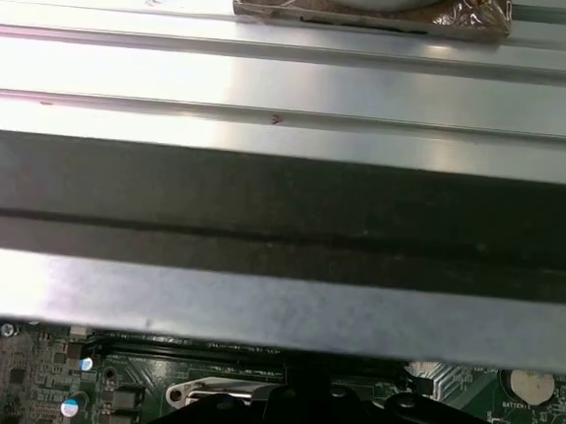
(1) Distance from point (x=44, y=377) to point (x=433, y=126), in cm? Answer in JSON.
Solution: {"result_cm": 23.7}
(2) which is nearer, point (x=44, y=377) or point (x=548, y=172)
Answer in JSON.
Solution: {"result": "point (x=44, y=377)"}
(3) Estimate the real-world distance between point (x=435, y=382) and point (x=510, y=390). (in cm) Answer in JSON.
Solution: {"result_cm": 3.3}
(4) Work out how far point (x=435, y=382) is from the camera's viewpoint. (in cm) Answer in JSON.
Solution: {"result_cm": 17.9}
